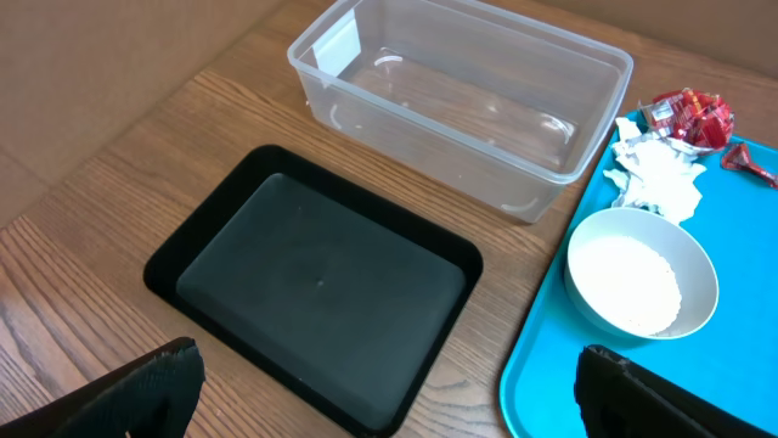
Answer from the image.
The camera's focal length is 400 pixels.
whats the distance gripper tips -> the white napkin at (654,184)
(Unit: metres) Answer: 0.403 m.
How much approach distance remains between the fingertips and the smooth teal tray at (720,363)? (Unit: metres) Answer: 0.179 m.
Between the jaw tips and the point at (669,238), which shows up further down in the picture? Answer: The jaw tips.
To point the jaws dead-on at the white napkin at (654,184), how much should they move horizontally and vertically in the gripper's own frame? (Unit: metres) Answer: Right 0.264 m, down 0.068 m.
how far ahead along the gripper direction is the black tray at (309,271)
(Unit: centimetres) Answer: 26.1 cm.
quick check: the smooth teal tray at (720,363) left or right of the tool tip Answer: Right.
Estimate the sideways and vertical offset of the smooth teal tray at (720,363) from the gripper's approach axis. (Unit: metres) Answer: Right 0.286 m, down 0.188 m.
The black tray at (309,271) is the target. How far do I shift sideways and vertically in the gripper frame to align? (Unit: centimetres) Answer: Left 8.1 cm, down 14.8 cm.
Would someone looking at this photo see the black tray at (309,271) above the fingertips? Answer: Yes.
